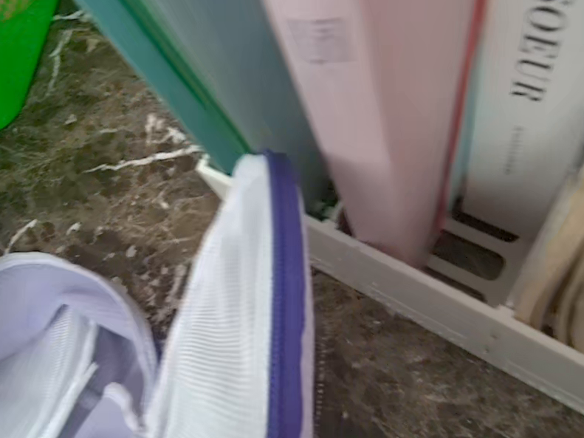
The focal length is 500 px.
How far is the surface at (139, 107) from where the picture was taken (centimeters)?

Estimated at 42 cm.

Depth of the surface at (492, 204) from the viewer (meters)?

Estimated at 0.27 m.

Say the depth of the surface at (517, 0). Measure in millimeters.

I'd estimate 156 mm.

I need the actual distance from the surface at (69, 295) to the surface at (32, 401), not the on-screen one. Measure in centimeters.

My estimate is 7 cm.

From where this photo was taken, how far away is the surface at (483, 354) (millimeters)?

Close to 266 mm.

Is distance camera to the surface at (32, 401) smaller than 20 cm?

No

